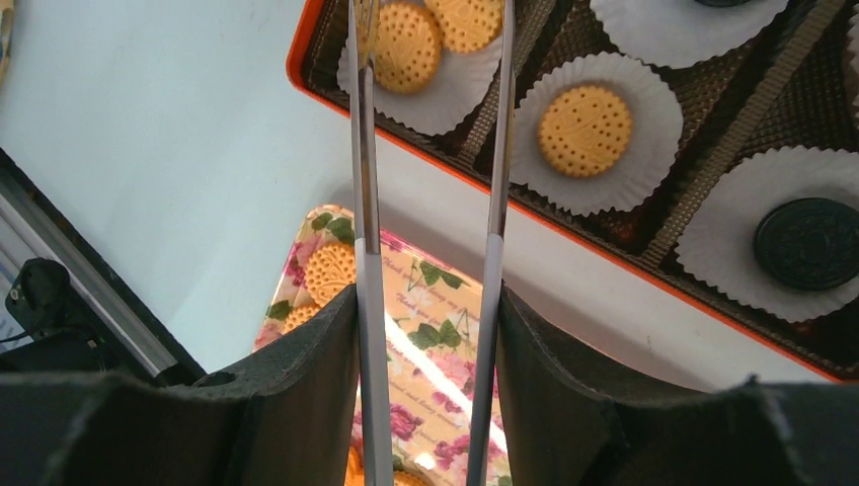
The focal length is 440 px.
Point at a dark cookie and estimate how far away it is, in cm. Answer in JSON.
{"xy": [806, 235], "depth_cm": 21.3}
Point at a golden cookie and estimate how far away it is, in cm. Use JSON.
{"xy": [586, 124], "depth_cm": 23.2}
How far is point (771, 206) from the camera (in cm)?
22.0
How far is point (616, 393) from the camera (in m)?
0.065
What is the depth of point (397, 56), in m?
0.248
